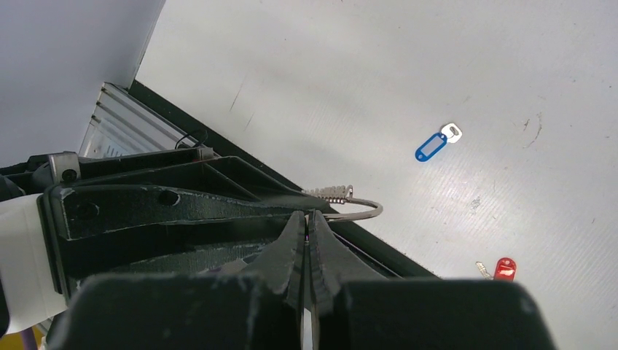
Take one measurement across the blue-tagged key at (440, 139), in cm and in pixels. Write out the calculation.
True size ≈ 6.6 cm
Opposite edges: (415, 156), (458, 128)
Size in pixels = √((458 - 415)² + (156 - 128)²) = 51 px
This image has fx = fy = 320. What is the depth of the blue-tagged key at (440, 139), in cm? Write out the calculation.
Depth = focal length · true size / size in pixels = 320 · 6.6 / 51 = 41.4 cm
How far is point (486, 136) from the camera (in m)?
0.411
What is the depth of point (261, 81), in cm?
49.9
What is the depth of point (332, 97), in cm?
46.7
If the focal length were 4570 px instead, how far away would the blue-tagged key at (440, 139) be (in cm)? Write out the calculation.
Depth = focal length · true size / size in pixels = 4570 · 6.6 / 51 = 591.4 cm
